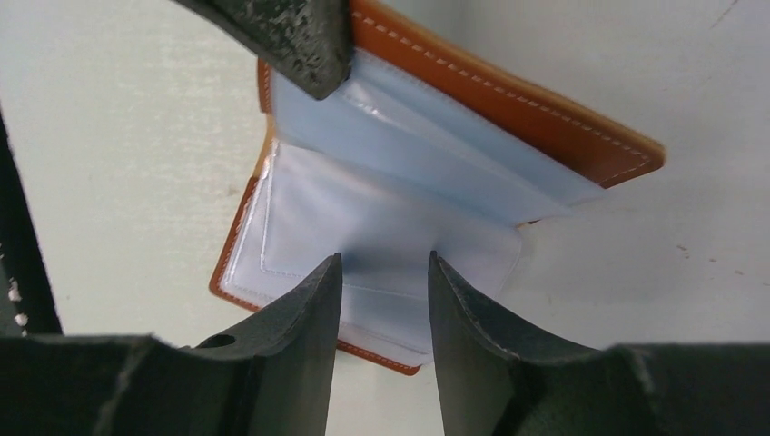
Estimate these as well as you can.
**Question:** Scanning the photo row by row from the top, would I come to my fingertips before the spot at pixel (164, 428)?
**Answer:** yes

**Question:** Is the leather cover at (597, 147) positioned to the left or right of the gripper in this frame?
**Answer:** right

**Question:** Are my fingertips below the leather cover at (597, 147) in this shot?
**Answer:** yes

